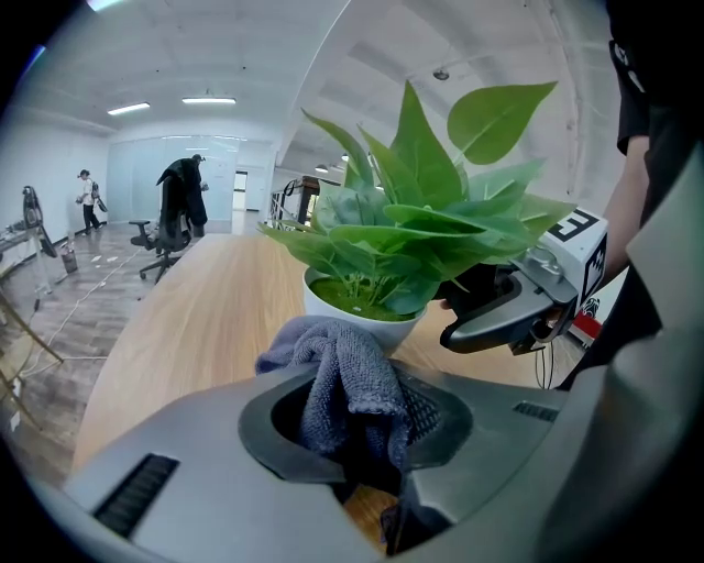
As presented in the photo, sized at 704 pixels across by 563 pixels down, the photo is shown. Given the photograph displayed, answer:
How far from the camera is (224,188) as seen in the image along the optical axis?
3443 mm

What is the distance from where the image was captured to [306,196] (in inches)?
27.36

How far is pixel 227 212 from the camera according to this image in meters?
3.739
